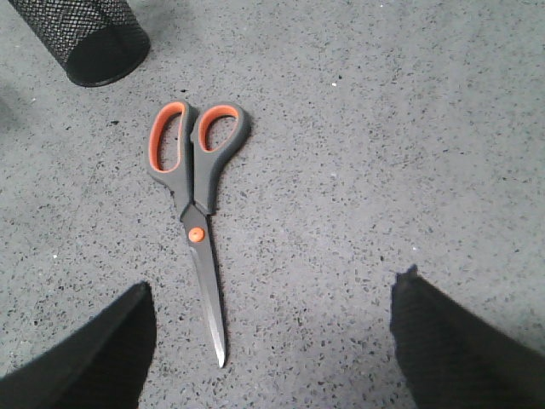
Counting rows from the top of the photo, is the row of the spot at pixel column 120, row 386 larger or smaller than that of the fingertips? Larger.
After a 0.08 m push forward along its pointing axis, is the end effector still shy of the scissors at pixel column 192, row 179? Yes.
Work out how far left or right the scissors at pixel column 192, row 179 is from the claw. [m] left by 0.056
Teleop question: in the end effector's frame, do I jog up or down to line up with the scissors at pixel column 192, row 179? down
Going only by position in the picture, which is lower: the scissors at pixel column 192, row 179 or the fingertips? The fingertips.
